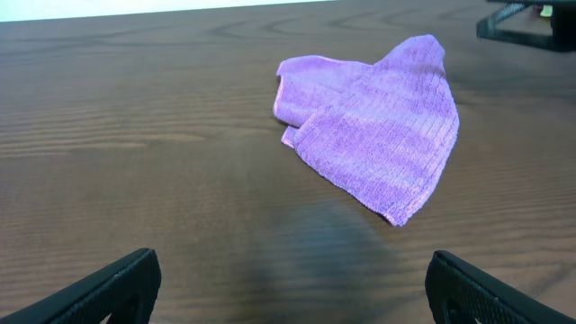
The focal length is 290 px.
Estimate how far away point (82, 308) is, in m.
0.063
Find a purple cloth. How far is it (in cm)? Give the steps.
Position in the image: (371, 113)
Edges: (295, 150), (458, 122)
Span in the image = √((458 − 295)² + (150 − 122)²) = 165 px
Physical span ≈ 17.8 cm
Distance from the camera = focal length × physical span ÷ span in the image = 290 × 17.8 ÷ 165 = 31.3 cm
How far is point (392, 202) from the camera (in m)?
0.252
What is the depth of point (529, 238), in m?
0.232
